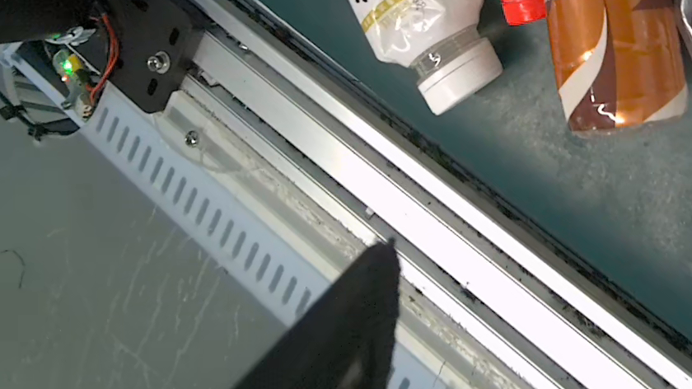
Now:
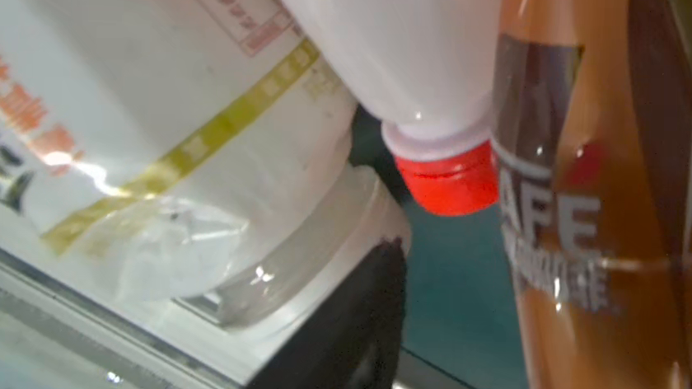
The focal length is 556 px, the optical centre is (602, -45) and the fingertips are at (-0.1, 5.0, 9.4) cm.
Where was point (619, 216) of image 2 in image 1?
out of view
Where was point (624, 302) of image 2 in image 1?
out of view
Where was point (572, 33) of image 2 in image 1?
out of view
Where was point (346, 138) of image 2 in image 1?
[479, 3]
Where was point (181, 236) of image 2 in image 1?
[418, 18]
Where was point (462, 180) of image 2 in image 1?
out of view
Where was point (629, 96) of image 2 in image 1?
out of view
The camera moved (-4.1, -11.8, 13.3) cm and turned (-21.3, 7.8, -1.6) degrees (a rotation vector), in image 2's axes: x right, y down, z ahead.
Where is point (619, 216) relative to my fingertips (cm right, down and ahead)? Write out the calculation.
Match in image 1: out of view, so can't triangulate
Depth by eye: about 7.8 cm
Right of the camera: about 0.2 cm
Down from the camera: about 3.4 cm
Offset = (right, down, depth) - fingertips = (0.2, 3.4, 7.8) - (-0.1, 5.0, 9.4) = (0.3, -1.6, -1.6) cm
Between the fingers? no
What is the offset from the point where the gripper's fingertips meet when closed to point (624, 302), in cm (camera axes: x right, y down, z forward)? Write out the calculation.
Match in image 1: out of view, so can't triangulate
Depth by eye: about 7.9 cm
Right of the camera: about 0.3 cm
Down from the camera: about 4.6 cm
Offset = (right, down, depth) - fingertips = (0.3, 4.6, 7.9) - (-0.1, 5.0, 9.4) = (0.4, -0.4, -1.5) cm
Between the fingers? maybe
